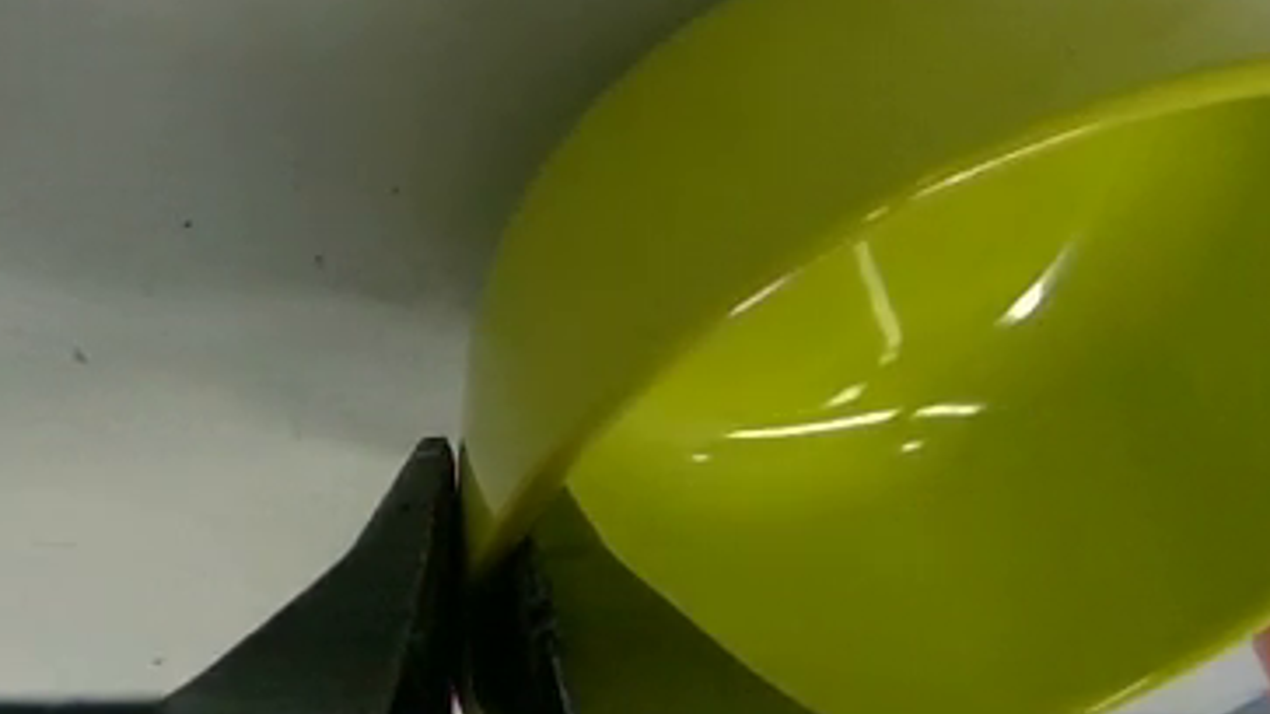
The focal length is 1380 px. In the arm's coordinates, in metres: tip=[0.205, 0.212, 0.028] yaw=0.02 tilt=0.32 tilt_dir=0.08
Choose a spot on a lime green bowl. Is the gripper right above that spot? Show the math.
Lime green bowl: pixel (1023, 292)
Where the gripper would land: (432, 294)
Gap right in the picture ≈ 0.079 m
Gap up in the picture ≈ -0.019 m
Picture right, in the arm's axes = (cos(yaw), sin(yaw)) = (cos(0.02), sin(0.02)) = (1.000, 0.020)
Picture up, in the arm's axes = (-sin(yaw), cos(yaw)) = (-0.020, 1.000)
Move = gap right · picture right + gap up · picture up = 0.079 · (1.000, 0.020) + (-0.019) · (-0.020, 1.000) = (0.079, -0.017) m
New position = tip + move = (0.205, 0.212) + (0.079, -0.017) = (0.284, 0.195) m
Distance to move = √(0.079² + (-0.017)²) = 0.081 m
Lined up (within 0.02 m)? 0.081 ≥ 0.02, so no
